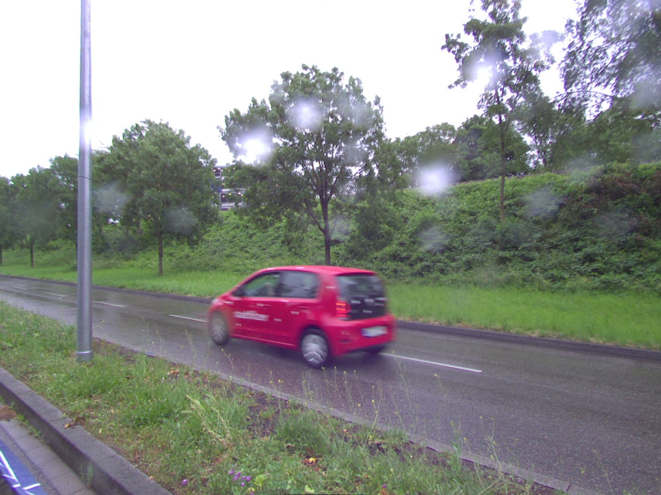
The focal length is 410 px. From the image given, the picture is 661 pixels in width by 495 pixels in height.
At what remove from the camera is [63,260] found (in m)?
47.3

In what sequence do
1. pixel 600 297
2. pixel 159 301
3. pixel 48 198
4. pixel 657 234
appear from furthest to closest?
pixel 48 198 → pixel 159 301 → pixel 657 234 → pixel 600 297

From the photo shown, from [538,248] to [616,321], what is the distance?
923 centimetres

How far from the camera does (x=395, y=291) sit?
5170mm

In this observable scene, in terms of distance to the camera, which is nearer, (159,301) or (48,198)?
(159,301)

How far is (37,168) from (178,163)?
18.4m

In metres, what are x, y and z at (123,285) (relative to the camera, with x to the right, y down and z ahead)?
(-10.95, 1.95, 21.61)

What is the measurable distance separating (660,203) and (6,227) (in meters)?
55.9

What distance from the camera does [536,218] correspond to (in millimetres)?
19164

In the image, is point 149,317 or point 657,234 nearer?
point 149,317

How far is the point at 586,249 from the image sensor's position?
1551 cm

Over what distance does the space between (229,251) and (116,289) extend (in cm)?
1110

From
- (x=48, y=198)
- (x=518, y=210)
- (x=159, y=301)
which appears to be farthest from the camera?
(x=48, y=198)

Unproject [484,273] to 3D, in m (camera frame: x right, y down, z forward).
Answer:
(6.32, 1.06, 17.06)

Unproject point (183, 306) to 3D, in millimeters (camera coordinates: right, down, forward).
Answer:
(-6274, 2460, 17512)

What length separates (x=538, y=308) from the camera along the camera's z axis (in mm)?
11131

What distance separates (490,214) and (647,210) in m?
6.47

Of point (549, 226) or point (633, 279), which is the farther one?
point (549, 226)

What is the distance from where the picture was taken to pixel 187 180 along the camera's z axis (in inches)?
1042

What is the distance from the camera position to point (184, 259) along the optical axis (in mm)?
32682

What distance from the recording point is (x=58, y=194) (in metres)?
33.1

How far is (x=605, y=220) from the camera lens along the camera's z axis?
17.4 meters

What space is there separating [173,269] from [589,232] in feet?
87.8
